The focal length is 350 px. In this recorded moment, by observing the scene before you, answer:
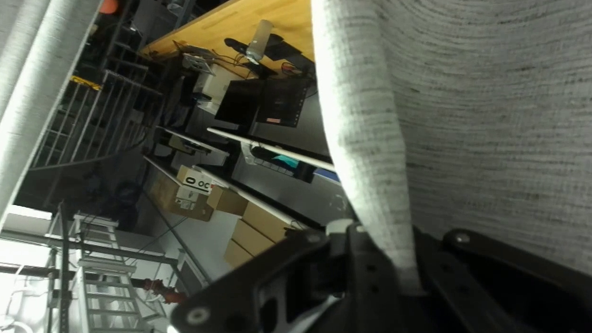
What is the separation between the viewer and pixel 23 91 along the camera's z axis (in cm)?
88.3

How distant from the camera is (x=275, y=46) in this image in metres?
2.151

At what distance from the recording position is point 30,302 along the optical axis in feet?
7.697

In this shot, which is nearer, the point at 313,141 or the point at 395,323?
the point at 395,323

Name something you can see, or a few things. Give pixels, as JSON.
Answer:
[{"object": "curtain", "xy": [490, 114]}]

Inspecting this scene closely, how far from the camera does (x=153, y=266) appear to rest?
3.113 meters

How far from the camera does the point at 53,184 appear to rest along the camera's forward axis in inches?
150.05

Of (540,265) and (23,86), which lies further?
(23,86)

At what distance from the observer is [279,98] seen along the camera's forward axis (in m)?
2.270

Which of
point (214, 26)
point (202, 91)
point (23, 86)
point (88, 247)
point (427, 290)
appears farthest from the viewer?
point (202, 91)

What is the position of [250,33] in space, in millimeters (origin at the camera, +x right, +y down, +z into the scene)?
(-282, -821, 2150)

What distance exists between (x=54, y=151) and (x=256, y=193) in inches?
102.22

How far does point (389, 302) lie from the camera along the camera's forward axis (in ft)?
0.273

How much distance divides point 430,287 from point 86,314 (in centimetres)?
254.7

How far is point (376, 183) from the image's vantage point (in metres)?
0.124

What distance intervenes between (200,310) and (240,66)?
3096 millimetres

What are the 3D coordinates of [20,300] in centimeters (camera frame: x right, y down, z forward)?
(-184.2, 89.8, 233.3)

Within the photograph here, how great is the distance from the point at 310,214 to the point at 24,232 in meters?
2.039
